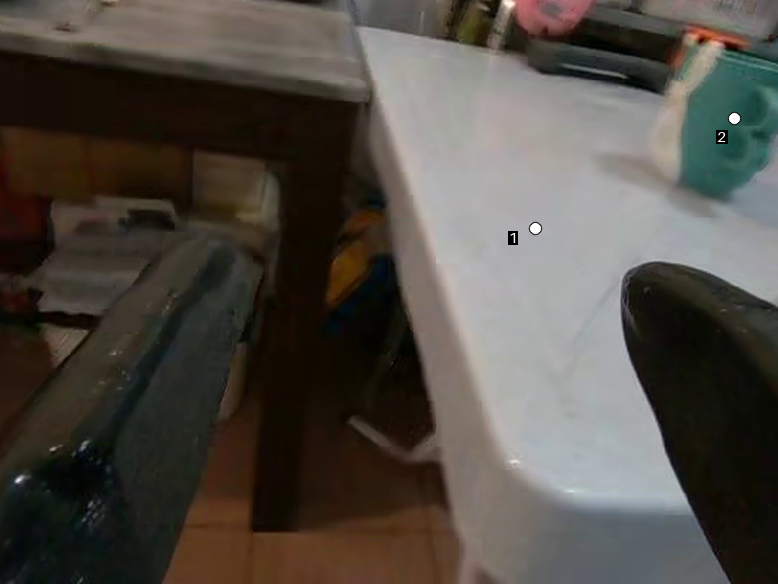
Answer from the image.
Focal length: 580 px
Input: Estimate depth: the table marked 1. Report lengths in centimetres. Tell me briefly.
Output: The camera is separated from the table marked 1 by 32.5 centimetres.
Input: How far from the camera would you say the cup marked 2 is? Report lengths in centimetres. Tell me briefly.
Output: The distance from the camera to the cup marked 2 is 38.0 centimetres.
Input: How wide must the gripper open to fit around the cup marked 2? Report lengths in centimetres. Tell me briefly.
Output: The real width of the cup marked 2 is roughly 8.1 centimetres.
